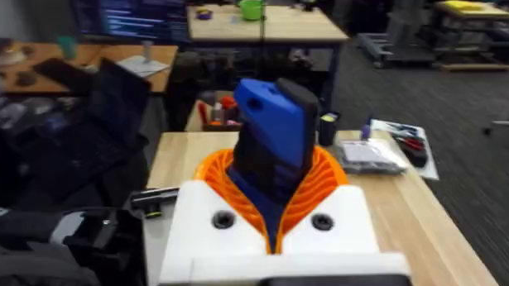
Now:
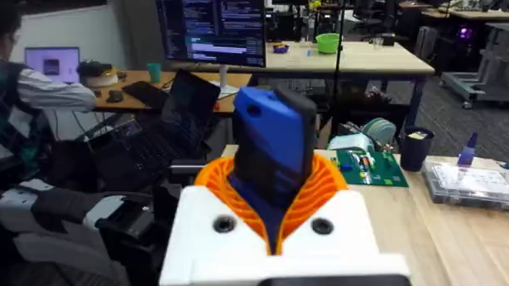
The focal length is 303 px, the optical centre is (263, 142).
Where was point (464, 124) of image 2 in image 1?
[375, 83]
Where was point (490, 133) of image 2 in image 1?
[394, 91]
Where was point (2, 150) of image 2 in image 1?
out of view
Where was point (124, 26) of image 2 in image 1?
out of view
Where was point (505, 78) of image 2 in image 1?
[407, 38]
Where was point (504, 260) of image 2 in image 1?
[386, 214]
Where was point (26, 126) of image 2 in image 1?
out of view
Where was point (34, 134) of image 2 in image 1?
out of view
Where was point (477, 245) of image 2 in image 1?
[369, 205]
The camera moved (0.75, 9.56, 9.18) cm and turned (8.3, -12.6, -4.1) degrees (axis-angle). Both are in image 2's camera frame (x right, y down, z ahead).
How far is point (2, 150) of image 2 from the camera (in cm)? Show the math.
In image 1: out of view, so can't triangulate
Depth by eye ≈ 122.8 cm
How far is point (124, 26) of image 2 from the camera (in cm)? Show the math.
In image 1: out of view, so can't triangulate
Depth by eye ≈ 303.3 cm
